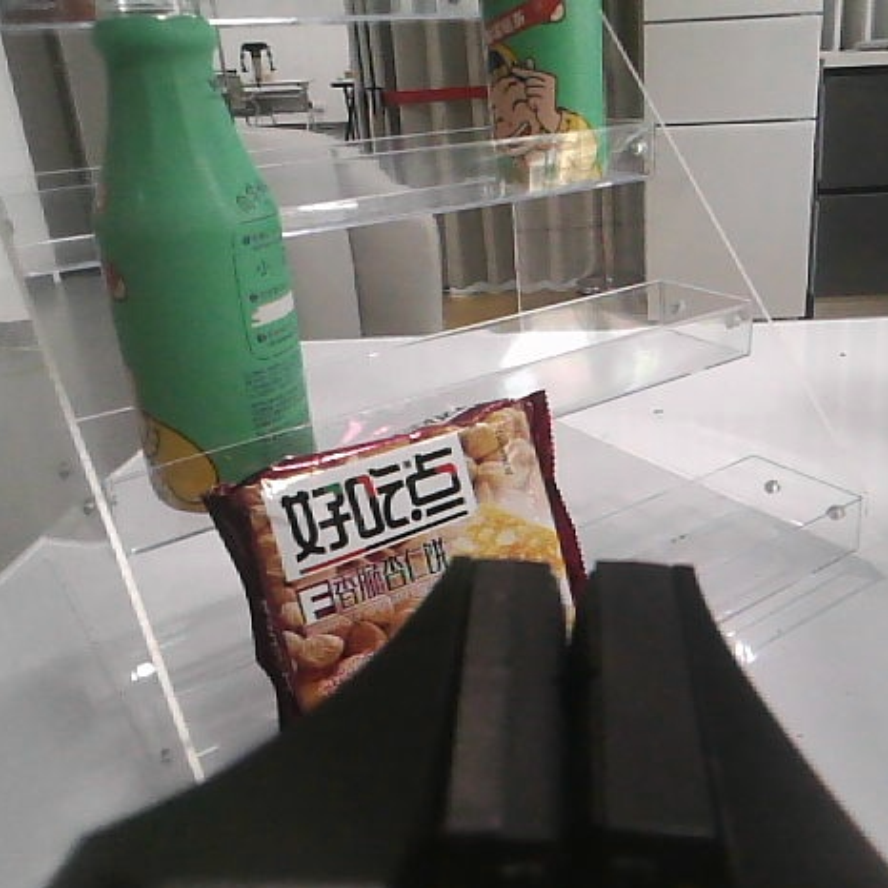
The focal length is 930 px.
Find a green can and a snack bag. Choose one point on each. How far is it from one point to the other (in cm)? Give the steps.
Green can: at (544, 42), depth ≈ 48.6 cm
Snack bag: at (340, 538), depth ≈ 34.3 cm
Offset in the image plane ≈ 24.8 cm
Depth offset = 48.6 - 34.3 = 14.3 cm
Straight-line distance = √(offset in the image plane² + depth offset²) = √(24.8² + 14.3²) = 28.6 cm
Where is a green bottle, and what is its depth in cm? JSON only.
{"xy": [187, 214], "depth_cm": 32.8}
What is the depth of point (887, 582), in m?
0.484
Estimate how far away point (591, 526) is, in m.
0.553
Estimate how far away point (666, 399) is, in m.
0.741
